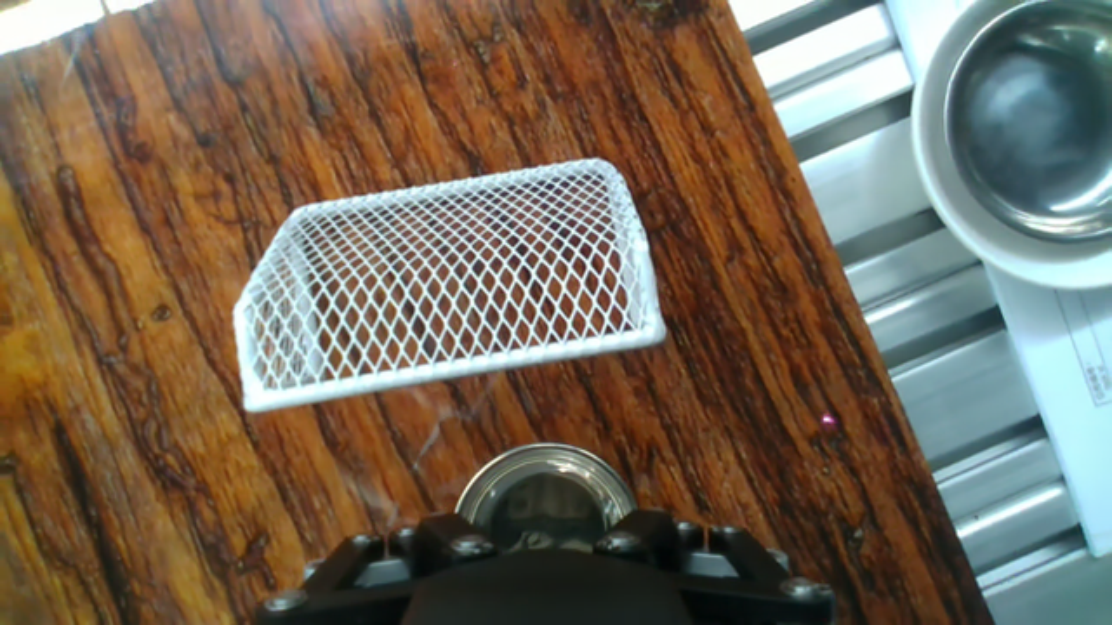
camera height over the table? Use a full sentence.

The lens's height over the table is 282 millimetres.

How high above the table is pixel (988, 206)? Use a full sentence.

Relative to the table, the height of pixel (988, 206) is 19 millimetres.

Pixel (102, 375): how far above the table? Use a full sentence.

Relative to the table, the height of pixel (102, 375) is 0 millimetres.

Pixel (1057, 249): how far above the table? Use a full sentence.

Measured up from the table, pixel (1057, 249) is at 17 millimetres.

